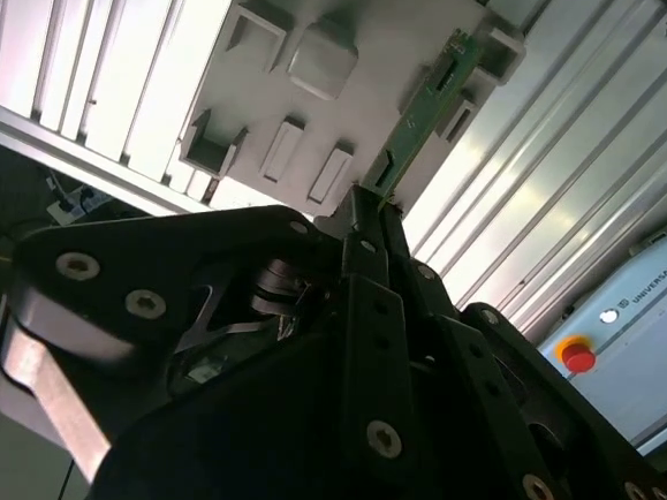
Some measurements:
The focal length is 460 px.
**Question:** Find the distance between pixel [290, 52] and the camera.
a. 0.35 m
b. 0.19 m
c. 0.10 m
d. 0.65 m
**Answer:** a. 0.35 m

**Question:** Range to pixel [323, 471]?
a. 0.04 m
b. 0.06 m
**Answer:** b. 0.06 m

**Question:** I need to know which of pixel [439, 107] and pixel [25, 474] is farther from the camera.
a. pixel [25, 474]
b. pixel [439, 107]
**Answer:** a. pixel [25, 474]

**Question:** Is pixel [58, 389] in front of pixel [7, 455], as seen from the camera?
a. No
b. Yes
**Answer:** b. Yes

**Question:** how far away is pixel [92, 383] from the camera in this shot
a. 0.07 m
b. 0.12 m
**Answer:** a. 0.07 m

